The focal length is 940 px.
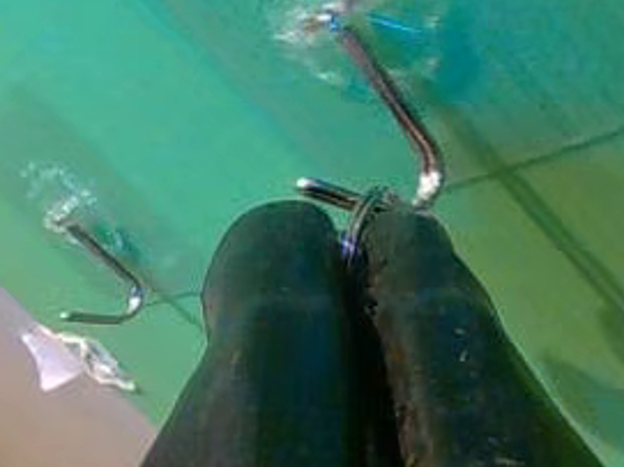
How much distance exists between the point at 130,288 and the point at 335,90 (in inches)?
4.61

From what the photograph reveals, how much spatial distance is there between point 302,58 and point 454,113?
0.023 meters

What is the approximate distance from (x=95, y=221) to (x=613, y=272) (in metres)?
0.126

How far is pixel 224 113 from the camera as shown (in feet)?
0.484

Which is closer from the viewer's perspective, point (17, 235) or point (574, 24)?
point (574, 24)

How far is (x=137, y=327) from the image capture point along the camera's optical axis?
0.246 m

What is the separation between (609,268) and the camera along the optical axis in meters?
0.123

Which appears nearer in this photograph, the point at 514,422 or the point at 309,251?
the point at 514,422

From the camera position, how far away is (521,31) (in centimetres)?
10.2

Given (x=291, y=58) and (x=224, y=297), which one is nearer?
(x=224, y=297)

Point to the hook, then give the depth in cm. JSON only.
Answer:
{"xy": [381, 86], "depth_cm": 11.8}

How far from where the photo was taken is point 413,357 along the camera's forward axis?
0.072 m

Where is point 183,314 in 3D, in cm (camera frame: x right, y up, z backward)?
(-3.1, -1.9, -22.2)

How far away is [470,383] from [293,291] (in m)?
0.018

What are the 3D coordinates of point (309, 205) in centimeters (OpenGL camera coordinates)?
(0.0, 0.3, -10.3)

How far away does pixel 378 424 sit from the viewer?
7.3 cm

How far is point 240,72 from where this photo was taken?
0.136 metres

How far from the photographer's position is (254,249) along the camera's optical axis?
0.302 feet
